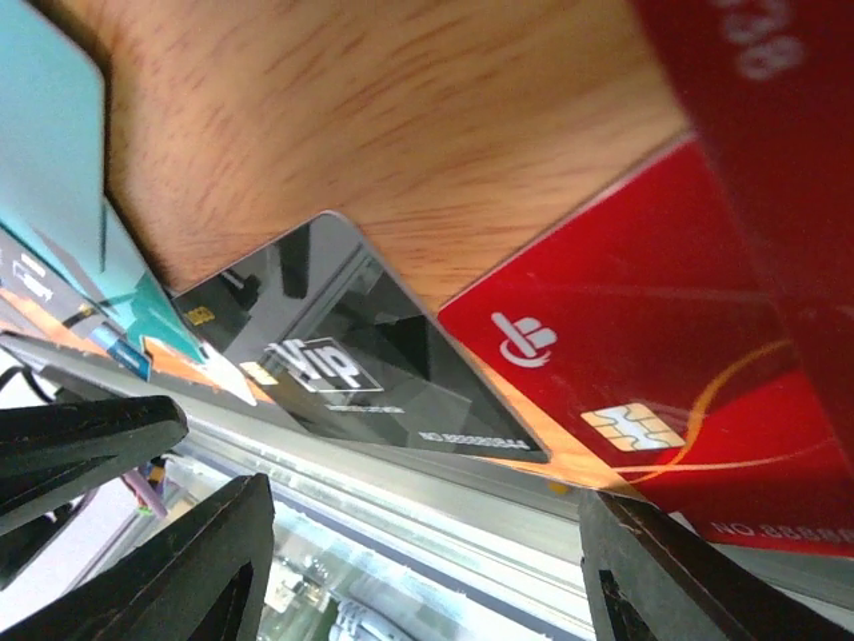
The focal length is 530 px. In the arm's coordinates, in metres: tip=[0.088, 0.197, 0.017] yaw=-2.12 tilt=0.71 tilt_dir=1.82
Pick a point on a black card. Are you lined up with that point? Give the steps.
Black card: pixel (310, 314)
Going straight down, the gripper lands at: (459, 448)
Offset right in the image: about -0.030 m
Offset up in the image: about 0.025 m
Image right, in the arm's axes = (cos(yaw), sin(yaw)) = (cos(-2.12), sin(-2.12)) = (-0.522, -0.853)
Image up, in the arm's axes = (-sin(yaw), cos(yaw)) = (0.853, -0.522)
Move = offset right * image right + offset up * image up = -0.030 * (-0.522, -0.853) + 0.025 * (0.853, -0.522) = (0.037, 0.013) m
New position = tip + move = (0.088, 0.197) + (0.037, 0.013) = (0.125, 0.210) m
Length of the move = sqrt(0.037^2 + 0.013^2) = 0.039 m
Lined up (within 0.02 m)? 0.039 >= 0.02, so no
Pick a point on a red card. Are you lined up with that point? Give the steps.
Red card: pixel (633, 321)
Going straight down, the gripper lands at: (459, 448)
Offset right in the image: about 0.017 m
Offset up in the image: about 0.055 m
Image right, in the arm's axes = (cos(yaw), sin(yaw)) = (cos(-2.12), sin(-2.12)) = (-0.522, -0.853)
Image up, in the arm's axes = (-sin(yaw), cos(yaw)) = (0.853, -0.522)
Move = offset right * image right + offset up * image up = 0.017 * (-0.522, -0.853) + 0.055 * (0.853, -0.522) = (0.038, -0.043) m
New position = tip + move = (0.088, 0.197) + (0.038, -0.043) = (0.126, 0.154) m
Length of the move = sqrt(0.038^2 + (-0.043)^2) = 0.057 m
Lined up (within 0.02 m)? 0.057 >= 0.02, so no
